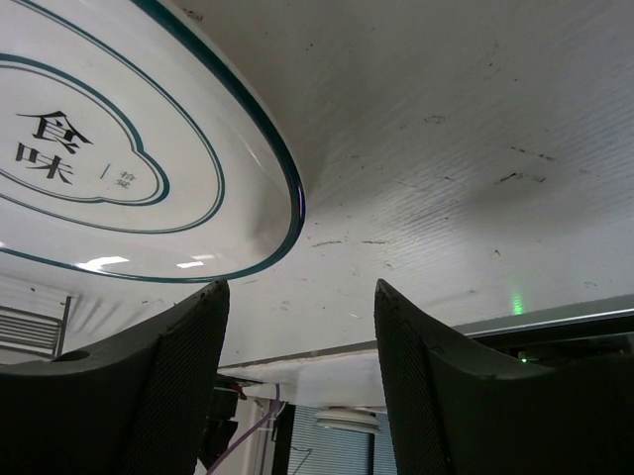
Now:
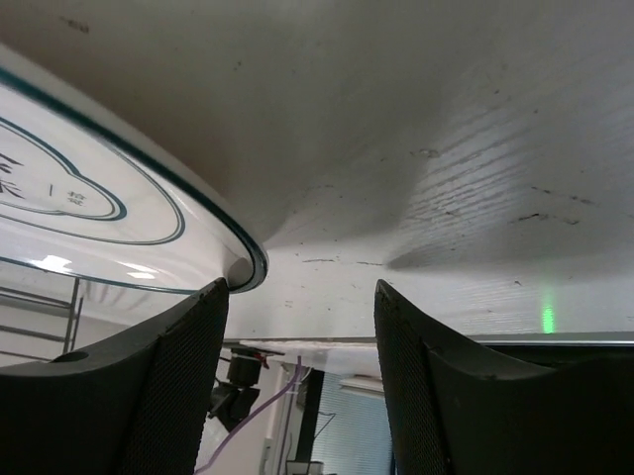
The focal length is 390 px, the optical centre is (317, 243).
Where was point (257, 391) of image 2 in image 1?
[234, 424]
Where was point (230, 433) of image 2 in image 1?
[208, 470]
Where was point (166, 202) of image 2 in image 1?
[214, 175]
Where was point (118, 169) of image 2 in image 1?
[183, 142]
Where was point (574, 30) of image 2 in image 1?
[540, 17]
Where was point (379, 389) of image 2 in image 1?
[356, 419]
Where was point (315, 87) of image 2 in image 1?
[363, 63]
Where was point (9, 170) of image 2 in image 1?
[75, 150]
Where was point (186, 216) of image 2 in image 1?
[227, 190]
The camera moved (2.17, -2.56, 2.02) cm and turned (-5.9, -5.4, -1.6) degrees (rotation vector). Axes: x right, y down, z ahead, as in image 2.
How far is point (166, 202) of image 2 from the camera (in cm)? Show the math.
Match in image 1: (214, 175)
Lens distortion: small
Without the rotation = (214, 175) rotated by (5.9, 5.4, 1.6) degrees = (253, 132)
Shift in x = 253 - 166 = 87 px
Pixels from centre = 253 - 317 = -64 px
Depth = (focal length · move right - pixels from centre · move ahead) / shift = (390 · 2.17 - (-64) · 2.02) / 87 = (846.3 - (-129.28)) / 87 = 975.58 / 87 = 11.2 cm
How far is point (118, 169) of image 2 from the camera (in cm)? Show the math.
Match in image 1: (183, 142)
Lens distortion: small
Without the rotation = (183, 142) rotated by (5.9, 5.4, 1.6) degrees = (223, 98)
Shift in x = 223 - 118 = 105 px
Pixels from centre = 223 - 317 = -94 px
Depth = (focal length · move right - pixels from centre · move ahead) / shift = (390 · 2.17 - (-94) · 2.02) / 105 = (846.3 - (-189.88)) / 105 = 1036.18 / 105 = 9.9 cm
